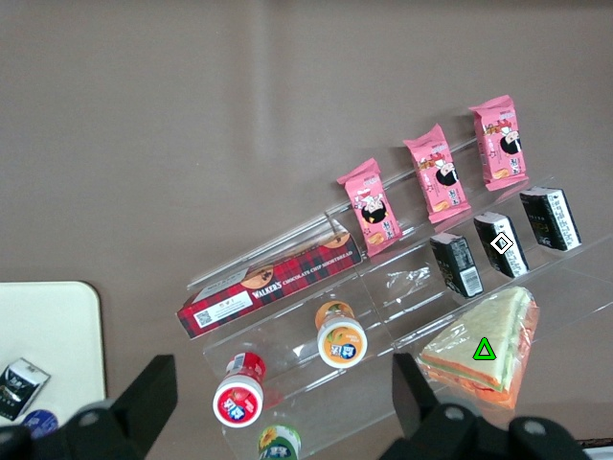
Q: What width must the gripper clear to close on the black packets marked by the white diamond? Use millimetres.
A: 43
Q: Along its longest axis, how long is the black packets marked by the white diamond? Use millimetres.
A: 85
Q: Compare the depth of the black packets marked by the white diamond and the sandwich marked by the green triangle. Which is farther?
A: black packets
